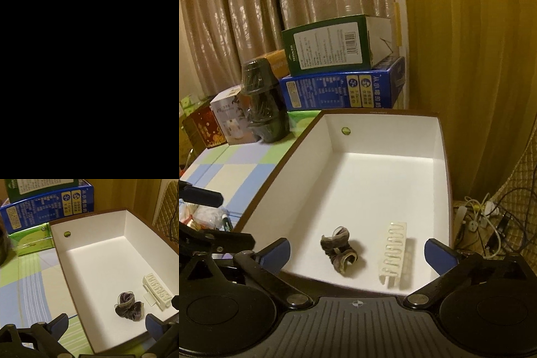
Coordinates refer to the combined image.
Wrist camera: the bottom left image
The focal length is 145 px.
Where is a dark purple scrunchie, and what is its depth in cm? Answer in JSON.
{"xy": [128, 307], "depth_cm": 27.9}
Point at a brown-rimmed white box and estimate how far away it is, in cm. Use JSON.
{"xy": [91, 254], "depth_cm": 43.2}
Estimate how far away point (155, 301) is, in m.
0.330
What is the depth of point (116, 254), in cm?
43.7
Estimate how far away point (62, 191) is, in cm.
32.3
